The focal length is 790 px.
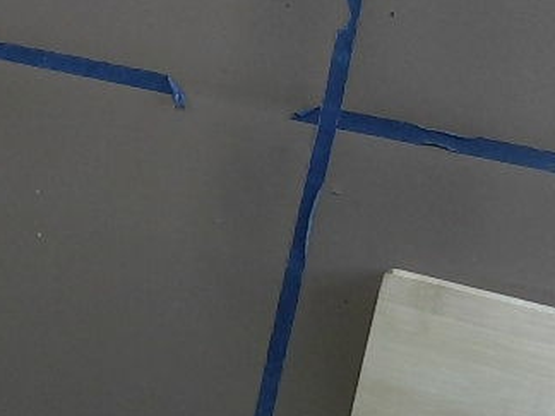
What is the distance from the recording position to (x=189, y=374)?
42.7 cm

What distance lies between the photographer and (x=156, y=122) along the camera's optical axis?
0.429 m

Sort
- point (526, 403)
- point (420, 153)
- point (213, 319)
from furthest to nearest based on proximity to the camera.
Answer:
1. point (213, 319)
2. point (420, 153)
3. point (526, 403)

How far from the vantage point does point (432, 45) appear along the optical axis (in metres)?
0.393

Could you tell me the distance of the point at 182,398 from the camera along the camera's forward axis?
428 millimetres

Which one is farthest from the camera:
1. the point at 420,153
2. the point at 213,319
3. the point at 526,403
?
the point at 213,319

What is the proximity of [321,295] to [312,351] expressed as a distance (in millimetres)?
29

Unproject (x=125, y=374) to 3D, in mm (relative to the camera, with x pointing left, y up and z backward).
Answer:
(80, -89, -435)

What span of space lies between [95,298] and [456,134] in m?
0.212

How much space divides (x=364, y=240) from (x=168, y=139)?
0.386 ft

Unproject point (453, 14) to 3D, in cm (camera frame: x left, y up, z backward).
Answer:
(-8.8, 9.8, -39.1)

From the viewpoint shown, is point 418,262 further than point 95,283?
No

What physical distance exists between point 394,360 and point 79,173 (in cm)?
19.7

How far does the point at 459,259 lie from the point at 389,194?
0.157ft

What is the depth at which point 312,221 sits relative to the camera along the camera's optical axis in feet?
1.344

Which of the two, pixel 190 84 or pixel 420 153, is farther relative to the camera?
pixel 190 84

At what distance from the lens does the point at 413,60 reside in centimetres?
39.6

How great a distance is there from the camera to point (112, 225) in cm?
43.6

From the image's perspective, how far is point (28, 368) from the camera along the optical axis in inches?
17.67

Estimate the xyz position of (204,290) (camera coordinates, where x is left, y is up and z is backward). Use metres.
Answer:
(0.038, -0.043, -0.424)

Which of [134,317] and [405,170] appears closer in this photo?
[405,170]

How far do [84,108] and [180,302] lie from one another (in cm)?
11.8

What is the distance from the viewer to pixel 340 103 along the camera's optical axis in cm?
40.5
